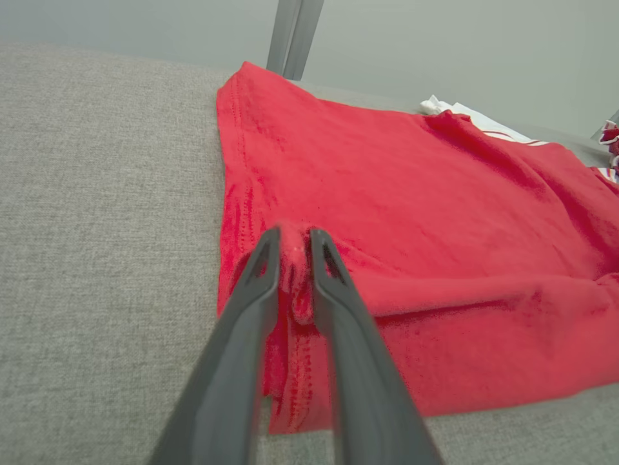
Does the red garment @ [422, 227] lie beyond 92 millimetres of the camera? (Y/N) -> Y
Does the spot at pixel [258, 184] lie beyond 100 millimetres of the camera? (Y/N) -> Y
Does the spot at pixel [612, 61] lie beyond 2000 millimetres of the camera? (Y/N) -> N
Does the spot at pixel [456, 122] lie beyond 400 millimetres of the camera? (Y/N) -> N
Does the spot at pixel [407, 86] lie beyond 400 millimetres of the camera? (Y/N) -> Y
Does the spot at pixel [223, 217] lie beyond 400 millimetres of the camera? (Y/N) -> N
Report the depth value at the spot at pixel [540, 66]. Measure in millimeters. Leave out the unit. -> 734
